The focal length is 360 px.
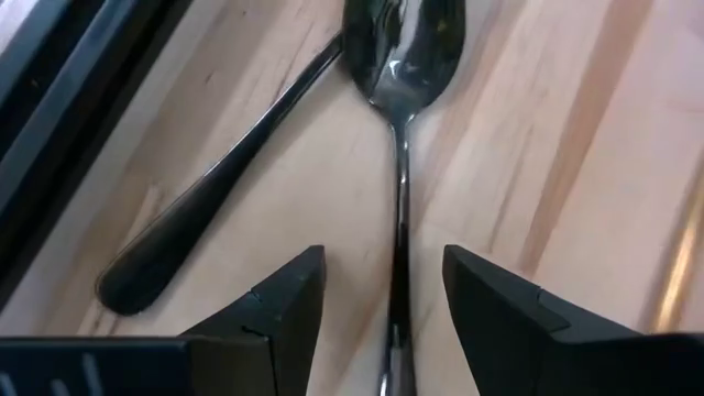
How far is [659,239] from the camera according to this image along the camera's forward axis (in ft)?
0.391

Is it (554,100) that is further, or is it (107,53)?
(554,100)

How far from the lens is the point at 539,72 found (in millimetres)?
117

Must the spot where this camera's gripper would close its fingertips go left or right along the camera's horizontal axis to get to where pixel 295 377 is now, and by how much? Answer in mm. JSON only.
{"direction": "left", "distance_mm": 22}

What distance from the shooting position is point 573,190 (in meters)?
0.116

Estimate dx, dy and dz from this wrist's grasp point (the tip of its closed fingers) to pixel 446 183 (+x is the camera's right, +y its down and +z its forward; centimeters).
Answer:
(1.8, -2.5, 0.1)

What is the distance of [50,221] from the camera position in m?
0.094

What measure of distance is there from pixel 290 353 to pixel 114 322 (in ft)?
0.192

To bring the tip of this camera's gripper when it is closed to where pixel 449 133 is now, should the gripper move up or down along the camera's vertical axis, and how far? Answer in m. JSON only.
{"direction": "up", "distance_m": 0.040}

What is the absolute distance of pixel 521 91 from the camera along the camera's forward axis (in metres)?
0.115

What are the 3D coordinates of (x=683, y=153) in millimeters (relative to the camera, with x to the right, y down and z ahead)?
(114, -16, 122)

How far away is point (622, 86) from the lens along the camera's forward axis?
0.121 m

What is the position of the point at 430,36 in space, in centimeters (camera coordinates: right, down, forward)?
(2.2, -4.8, 10.4)

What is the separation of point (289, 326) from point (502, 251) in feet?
0.241

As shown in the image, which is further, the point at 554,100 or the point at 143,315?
the point at 554,100

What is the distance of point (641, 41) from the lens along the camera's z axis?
0.403ft

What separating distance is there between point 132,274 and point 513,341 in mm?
95

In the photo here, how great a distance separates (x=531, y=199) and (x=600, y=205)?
0.97 inches

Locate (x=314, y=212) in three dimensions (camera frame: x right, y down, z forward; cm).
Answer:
(-1.2, 0.4, 10.4)

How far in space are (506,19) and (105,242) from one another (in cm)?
13.9

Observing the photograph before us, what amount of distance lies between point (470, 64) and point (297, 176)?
0.215 feet

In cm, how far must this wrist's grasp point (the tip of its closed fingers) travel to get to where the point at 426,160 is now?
3.4

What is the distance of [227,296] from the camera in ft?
0.327

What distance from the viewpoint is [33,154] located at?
89mm
